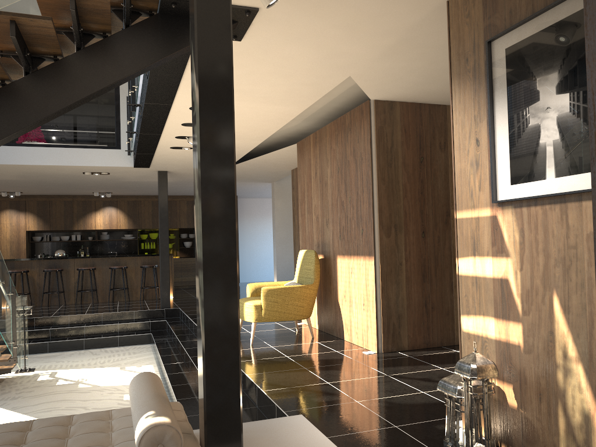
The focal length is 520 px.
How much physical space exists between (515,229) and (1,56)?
122 inches

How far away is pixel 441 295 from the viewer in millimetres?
5697

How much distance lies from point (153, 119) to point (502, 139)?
14.3 feet

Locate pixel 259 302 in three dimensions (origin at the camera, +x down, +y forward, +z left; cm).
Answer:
(86, 620, 46)

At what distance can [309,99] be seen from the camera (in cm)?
542

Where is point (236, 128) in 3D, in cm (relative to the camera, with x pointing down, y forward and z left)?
(-132, 670, 80)

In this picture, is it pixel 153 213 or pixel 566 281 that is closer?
pixel 566 281

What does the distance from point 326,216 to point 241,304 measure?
5.13 ft

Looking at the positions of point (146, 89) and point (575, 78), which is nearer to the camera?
point (575, 78)

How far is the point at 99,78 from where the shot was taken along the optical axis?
316 centimetres

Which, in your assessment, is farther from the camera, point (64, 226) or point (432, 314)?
point (64, 226)

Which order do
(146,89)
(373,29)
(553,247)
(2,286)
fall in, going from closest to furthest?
1. (553,247)
2. (373,29)
3. (146,89)
4. (2,286)

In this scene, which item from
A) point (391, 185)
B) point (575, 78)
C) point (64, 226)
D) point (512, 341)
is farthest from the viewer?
point (64, 226)

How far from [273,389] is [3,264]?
4194 millimetres

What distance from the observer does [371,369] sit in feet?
15.6

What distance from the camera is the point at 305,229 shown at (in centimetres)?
746

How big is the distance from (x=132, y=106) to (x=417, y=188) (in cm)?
340

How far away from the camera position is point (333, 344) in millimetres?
5966

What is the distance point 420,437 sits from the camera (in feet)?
10.1

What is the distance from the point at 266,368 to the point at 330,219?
2.30m

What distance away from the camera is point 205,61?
7.93 ft

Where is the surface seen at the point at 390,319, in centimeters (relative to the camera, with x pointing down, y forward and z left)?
(94, 548, -99)

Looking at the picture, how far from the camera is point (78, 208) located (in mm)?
14150
